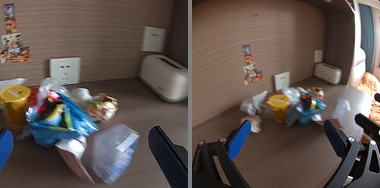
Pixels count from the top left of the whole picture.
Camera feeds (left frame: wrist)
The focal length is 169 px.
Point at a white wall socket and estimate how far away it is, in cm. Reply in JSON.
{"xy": [65, 70], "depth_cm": 48.4}
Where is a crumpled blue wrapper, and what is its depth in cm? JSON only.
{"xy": [68, 122], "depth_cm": 25.8}
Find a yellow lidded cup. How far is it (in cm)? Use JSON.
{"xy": [14, 105], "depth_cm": 27.7}
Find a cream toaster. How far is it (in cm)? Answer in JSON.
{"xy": [166, 82], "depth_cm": 43.6}
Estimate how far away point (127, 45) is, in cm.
50.9
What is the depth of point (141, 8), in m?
0.46
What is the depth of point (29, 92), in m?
0.30
